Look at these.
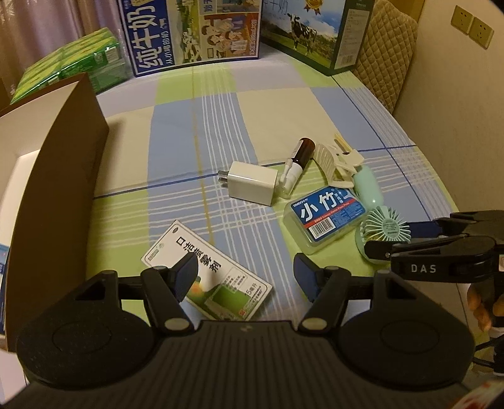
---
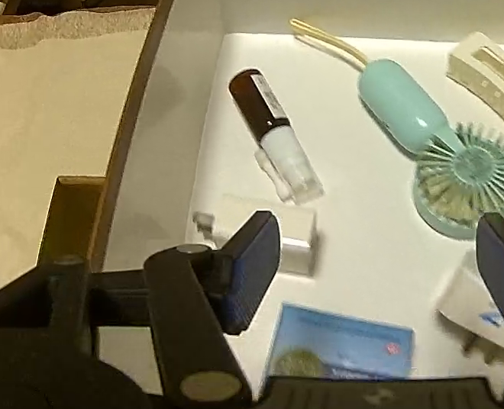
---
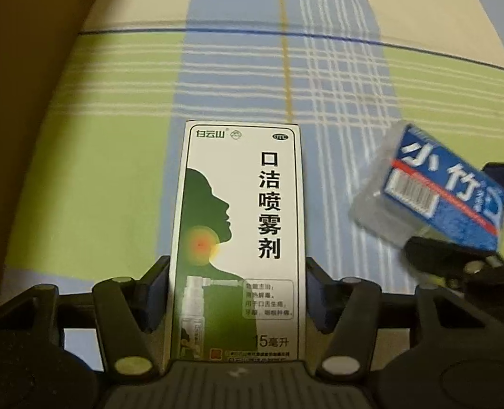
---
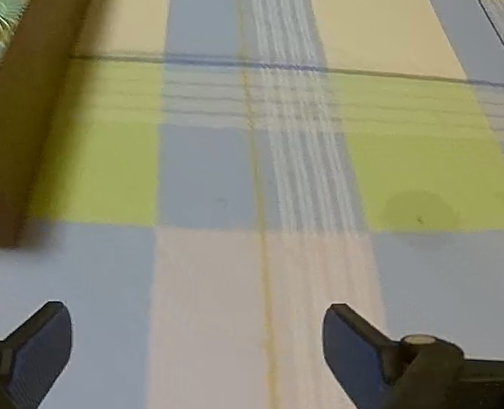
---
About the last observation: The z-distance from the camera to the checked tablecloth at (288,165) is 0.42 meters.
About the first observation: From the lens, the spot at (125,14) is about 0.29 meters away.
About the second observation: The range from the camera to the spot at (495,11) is 0.34 meters.
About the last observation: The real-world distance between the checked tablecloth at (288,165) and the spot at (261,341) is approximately 0.14 meters.
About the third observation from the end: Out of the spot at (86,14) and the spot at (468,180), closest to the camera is the spot at (468,180).
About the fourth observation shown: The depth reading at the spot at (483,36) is 0.57 meters.
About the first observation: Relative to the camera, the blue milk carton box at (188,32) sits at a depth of 0.37 meters.
